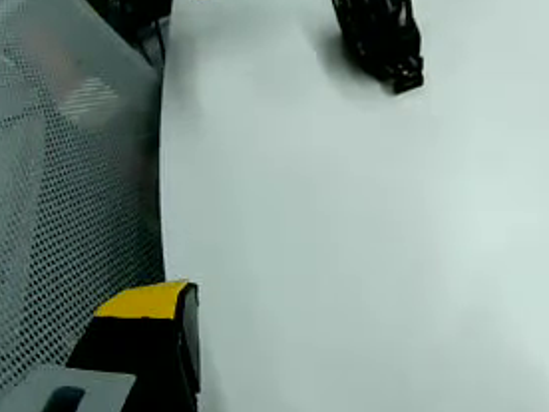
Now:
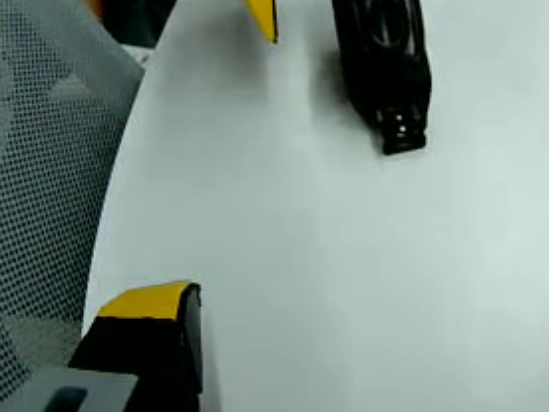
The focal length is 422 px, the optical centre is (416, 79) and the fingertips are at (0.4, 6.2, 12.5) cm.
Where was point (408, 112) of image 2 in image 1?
[407, 62]
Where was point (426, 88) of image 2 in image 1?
[417, 43]
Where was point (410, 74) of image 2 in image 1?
[404, 36]
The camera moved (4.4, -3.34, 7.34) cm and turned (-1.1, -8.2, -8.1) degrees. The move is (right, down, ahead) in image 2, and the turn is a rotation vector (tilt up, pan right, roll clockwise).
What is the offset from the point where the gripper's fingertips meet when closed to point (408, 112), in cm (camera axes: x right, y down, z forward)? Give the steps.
Match in image 1: (407, 62)
Lens distortion: small
Without the rotation = (407, 62) rotated by (1.1, 8.2, 8.1) degrees = (471, 57)
Shift in x = 471 - 408 = 63 px
Pixels from centre = 471 - 416 = 55 px
Depth = (focal length * move right - pixels from centre * move ahead) / shift = (422 * 4.4 - 55 * 7.34) / 63 = (1856.8 - 403.7) / 63 = 1453.1 / 63 = 23.1 cm
Right of the camera = (x - centre x) * depth / focal length = (408 - 416) * 23.1 / 422 = -0.4 cm
Down from the camera = (y - centre y) * depth / focal length = (112 - 79) * 23.1 / 422 = 1.8 cm
Offset = (right, down, depth) - fingertips = (-0.4, 1.8, 23.1) - (0.4, 6.2, 12.5) = (-0.8, -4.4, 10.6) cm
Between the fingers? no
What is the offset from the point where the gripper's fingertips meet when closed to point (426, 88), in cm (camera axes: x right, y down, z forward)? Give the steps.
Match in image 1: (417, 43)
Lens distortion: small
Without the rotation = (417, 43) rotated by (1.1, 8.2, 8.1) degrees = (483, 39)
Shift in x = 483 - 426 = 57 px
Pixels from centre = 483 - 416 = 67 px
Depth = (focal length * move right - pixels from centre * move ahead) / shift = (422 * 4.4 - 67 * 7.34) / 57 = (1856.8 - 491.78) / 57 = 1365.02 / 57 = 23.9 cm
Right of the camera = (x - centre x) * depth / focal length = (426 - 416) * 23.9 / 422 = 0.6 cm
Down from the camera = (y - centre y) * depth / focal length = (88 - 79) * 23.9 / 422 = 0.5 cm
Offset = (right, down, depth) - fingertips = (0.6, 0.5, 23.9) - (0.4, 6.2, 12.5) = (0.2, -5.7, 11.4) cm
Between the fingers? no
